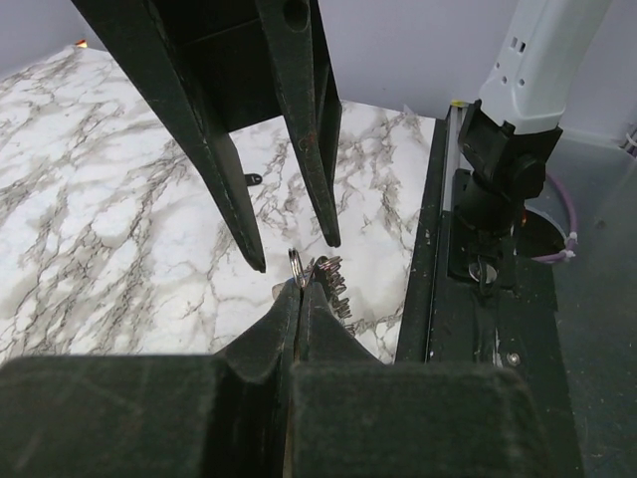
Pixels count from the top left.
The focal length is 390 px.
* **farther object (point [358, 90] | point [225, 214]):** Point [358, 90].
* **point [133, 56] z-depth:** 123 mm.
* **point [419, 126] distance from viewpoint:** 632 mm.
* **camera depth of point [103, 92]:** 635 mm.
